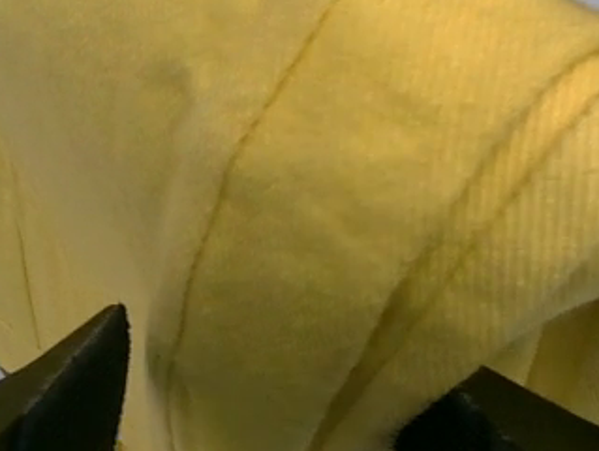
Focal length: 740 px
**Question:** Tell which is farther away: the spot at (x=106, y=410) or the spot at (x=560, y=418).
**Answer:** The spot at (x=106, y=410)

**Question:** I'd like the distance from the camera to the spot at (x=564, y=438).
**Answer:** ~8.3 centimeters

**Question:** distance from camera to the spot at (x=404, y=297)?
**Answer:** ~9.6 centimeters

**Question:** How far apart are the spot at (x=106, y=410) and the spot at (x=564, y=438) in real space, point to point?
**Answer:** ~8.6 centimeters

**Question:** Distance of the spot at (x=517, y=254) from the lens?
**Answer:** ~9.1 centimeters

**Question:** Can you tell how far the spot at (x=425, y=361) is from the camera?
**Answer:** ~9.9 centimeters

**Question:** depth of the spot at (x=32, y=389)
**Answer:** ~9.8 centimeters

